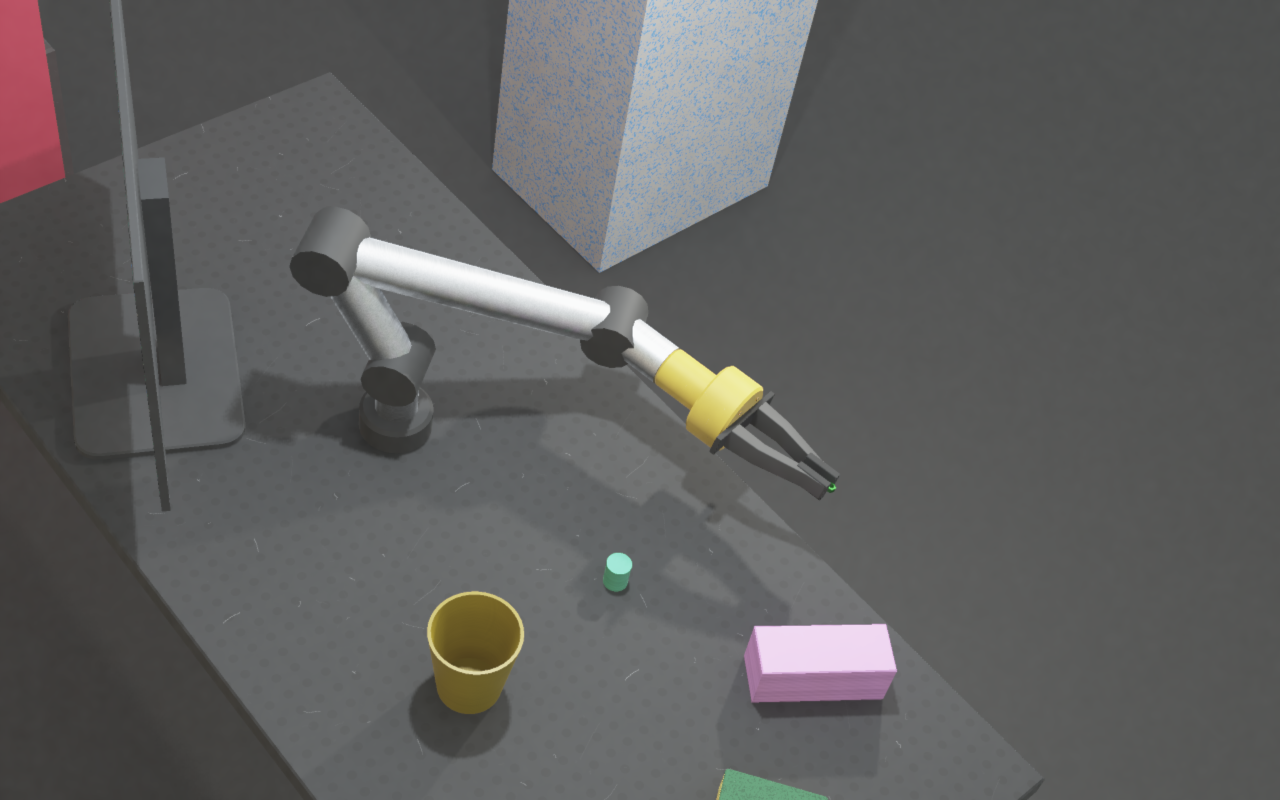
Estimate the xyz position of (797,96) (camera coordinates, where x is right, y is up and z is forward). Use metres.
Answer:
(0.299, 0.576, 3.237)

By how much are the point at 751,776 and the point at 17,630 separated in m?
1.187

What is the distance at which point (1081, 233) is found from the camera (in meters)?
3.102

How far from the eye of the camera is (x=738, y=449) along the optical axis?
5.635ft

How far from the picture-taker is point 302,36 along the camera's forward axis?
10.322 ft

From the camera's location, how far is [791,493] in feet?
8.612

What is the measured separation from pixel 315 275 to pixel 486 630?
0.372 meters

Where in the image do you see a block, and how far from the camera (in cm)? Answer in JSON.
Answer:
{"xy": [819, 663], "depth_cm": 162.6}

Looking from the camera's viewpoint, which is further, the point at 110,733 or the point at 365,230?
the point at 110,733

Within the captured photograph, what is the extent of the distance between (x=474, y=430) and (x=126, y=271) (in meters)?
0.436

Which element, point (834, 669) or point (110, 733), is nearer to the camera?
point (834, 669)

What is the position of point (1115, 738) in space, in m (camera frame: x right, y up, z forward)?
(0.676, -0.481, 2.425)

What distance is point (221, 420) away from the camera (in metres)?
1.767

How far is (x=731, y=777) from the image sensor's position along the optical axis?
155.9 cm

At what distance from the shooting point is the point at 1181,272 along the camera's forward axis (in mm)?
3073

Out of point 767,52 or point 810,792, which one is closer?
point 810,792

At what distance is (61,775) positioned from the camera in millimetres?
2168

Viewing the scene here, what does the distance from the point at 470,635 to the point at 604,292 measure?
39.6 cm

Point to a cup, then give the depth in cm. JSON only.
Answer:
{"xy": [473, 646], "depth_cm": 162.4}
